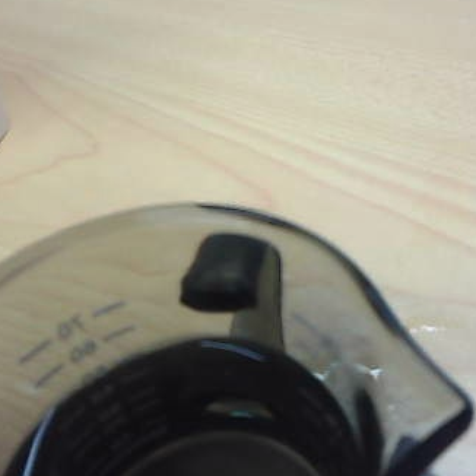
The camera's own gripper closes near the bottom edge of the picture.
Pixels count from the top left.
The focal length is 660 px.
How far does the hand need to go straight ahead to be even with the measuring cup near (154, 403)? Answer in a sentence.

Depth-wise, along the approach, the measuring cup near (154, 403) lies in front of the fingers by 37 millimeters.

Sideways distance, fingertips to the measuring cup near (154, 403)? Answer in a sentence.

The left-right offset of the measuring cup near (154, 403) with respect to the end effector is 9 millimeters left.

